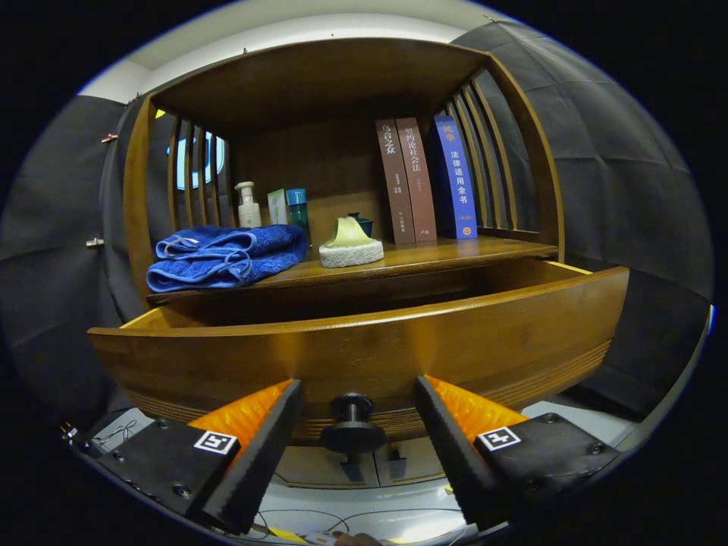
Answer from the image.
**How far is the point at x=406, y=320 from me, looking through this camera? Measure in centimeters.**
13.4 centimeters

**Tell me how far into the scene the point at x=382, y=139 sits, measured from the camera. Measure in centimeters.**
37.8 centimeters

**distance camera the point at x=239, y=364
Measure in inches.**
5.3 inches

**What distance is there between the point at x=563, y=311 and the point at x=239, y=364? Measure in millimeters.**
234 millimeters

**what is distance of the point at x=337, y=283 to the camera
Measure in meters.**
0.241 meters

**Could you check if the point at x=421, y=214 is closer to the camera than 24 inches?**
Yep

